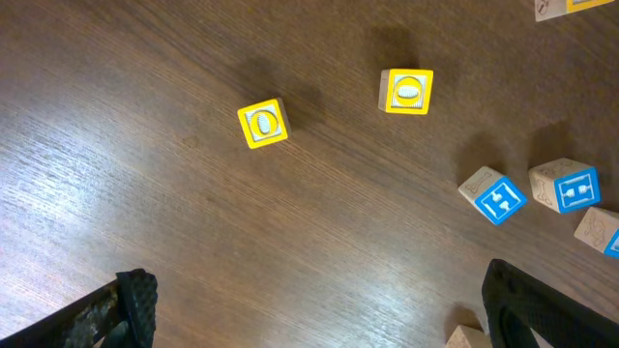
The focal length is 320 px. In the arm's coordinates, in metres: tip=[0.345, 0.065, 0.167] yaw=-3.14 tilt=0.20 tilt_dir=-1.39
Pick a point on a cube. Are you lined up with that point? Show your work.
Cube: pixel (488, 188)
Going straight down, the gripper lands at: (316, 160)
Error right in the image: about 0.132 m
Error up in the image: about -0.013 m
Image right, in the arm's axes = (cos(yaw), sin(yaw)) = (cos(-3.14), sin(-3.14)) = (-1.000, -0.002)
Image up, in the arm's axes = (-sin(yaw), cos(yaw)) = (0.002, -1.000)
Move = error right * image right + error up * image up = 0.132 * (-1.000, -0.002) + (-0.013) * (0.002, -1.000) = (-0.132, 0.013) m
Target = tip + move = (0.345, 0.065) + (-0.132, 0.013) = (0.213, 0.078) m
Length of the move = sqrt((-0.132)^2 + 0.013^2) = 0.133 m
Lined up (within 0.02 m)? 0.133 >= 0.02, so no
